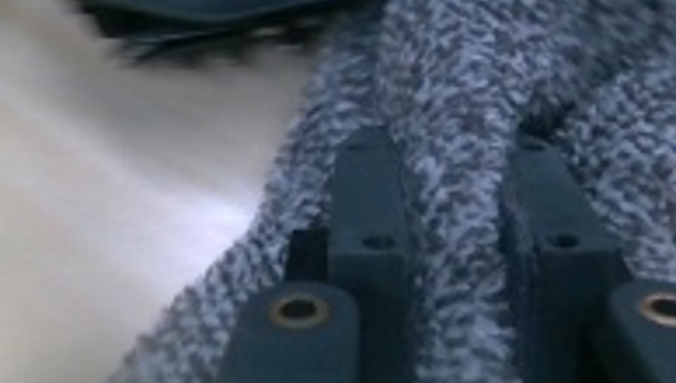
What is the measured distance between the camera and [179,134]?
13.4 centimetres

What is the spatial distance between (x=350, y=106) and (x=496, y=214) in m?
0.031

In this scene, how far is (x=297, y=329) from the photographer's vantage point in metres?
0.064

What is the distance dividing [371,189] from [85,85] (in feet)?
0.251

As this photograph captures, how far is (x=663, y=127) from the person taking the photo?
8.7 cm

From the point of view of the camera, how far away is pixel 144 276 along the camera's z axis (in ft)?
0.406

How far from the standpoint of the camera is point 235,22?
11.3cm

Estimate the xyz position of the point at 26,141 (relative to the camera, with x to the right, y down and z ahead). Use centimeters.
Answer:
(-5.4, -0.9, 13.5)

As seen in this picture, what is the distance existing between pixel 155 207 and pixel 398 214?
0.062m

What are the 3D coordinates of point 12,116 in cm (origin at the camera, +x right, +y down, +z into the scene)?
(-5.8, -1.3, 13.7)

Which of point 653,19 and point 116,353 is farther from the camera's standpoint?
point 116,353

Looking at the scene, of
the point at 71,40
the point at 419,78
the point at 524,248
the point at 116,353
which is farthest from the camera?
the point at 71,40

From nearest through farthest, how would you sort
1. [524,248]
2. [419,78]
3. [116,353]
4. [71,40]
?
[524,248] → [419,78] → [116,353] → [71,40]

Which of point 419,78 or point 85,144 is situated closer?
point 419,78

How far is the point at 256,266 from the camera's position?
9.8cm

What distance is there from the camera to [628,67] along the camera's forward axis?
0.306 feet

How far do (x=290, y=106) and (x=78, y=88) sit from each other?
3.9cm

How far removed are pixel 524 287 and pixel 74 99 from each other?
0.095 metres

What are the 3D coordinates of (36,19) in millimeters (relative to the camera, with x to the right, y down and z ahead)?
(-57, -33, 145)

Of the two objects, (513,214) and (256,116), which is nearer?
(513,214)

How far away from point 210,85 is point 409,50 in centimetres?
5.3

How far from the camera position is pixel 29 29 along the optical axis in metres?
0.144

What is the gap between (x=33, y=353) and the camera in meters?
0.120
